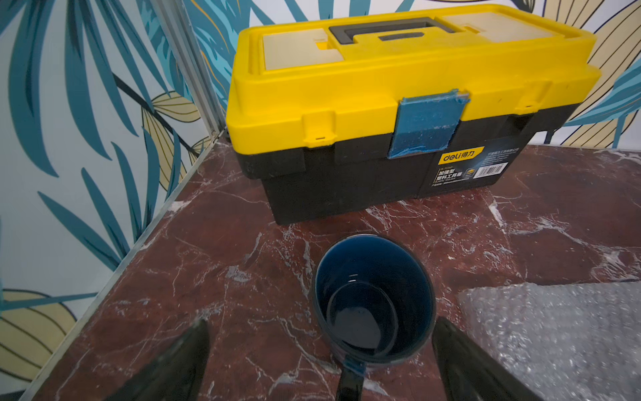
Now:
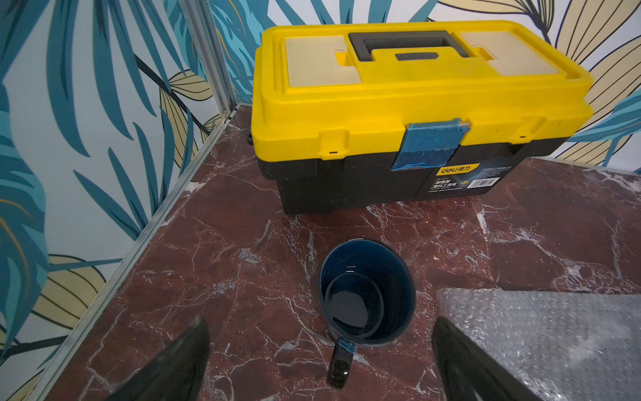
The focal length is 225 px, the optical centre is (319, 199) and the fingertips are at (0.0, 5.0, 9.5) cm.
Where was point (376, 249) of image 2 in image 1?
[380, 245]
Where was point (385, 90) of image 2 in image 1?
[370, 63]
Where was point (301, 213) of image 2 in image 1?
[295, 221]
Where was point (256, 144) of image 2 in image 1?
[233, 135]
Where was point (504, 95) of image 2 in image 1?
[502, 59]
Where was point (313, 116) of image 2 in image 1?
[294, 96]
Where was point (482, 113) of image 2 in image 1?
[481, 83]
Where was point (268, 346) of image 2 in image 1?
[261, 380]
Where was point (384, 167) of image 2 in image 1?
[380, 154]
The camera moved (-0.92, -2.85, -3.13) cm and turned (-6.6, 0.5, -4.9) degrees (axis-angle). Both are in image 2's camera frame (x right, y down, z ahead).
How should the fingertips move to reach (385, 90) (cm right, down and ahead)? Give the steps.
In image 1: (370, 63)
Lens distortion: small
Without the rotation = (370, 63) rotated by (6.6, -0.5, 4.9) degrees = (385, 31)
Shift in y = 31 − 90 = -59 px
Pixels from centre = 31 − 199 = -168 px
Depth = (focal length × move down − pixels from centre × move ahead) ÷ shift = (225 × (-2.85) − (-168) × (-3.13)) ÷ (-59) = (-641.25 − 525.84) ÷ (-59) = -1167.09 ÷ (-59) = 19.8 cm
Right of the camera ≈ 5.8 cm
Down from the camera ≈ -9.0 cm
Offset = (right, down, depth) − fingertips = (5.8, -9.0, 19.8) − (0.0, 5.0, 9.5) = (5.8, -14.0, 10.3) cm
If I closed now, would that point be between the fingertips? no
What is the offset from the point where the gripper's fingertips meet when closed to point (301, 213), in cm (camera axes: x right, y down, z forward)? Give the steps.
In image 1: (295, 221)
Lens distortion: small
Without the rotation = (295, 221) rotated by (6.6, -0.5, 4.9) degrees = (292, 193)
Shift in y = 193 − 213 = -20 px
Pixels from centre = 193 − 199 = -6 px
Depth = (focal length × move down − pixels from centre × move ahead) ÷ shift = (225 × (-2.85) − (-6) × (-3.13)) ÷ (-20) = (-641.25 − 18.78) ÷ (-20) = -660.03 ÷ (-20) = 33.0 cm
Right of the camera ≈ -2.6 cm
Down from the camera ≈ 1.8 cm
Offset = (right, down, depth) − fingertips = (-2.6, 1.8, 33.0) − (0.0, 5.0, 9.5) = (-2.6, -3.2, 23.5) cm
If I closed now, would that point be between the fingertips? no
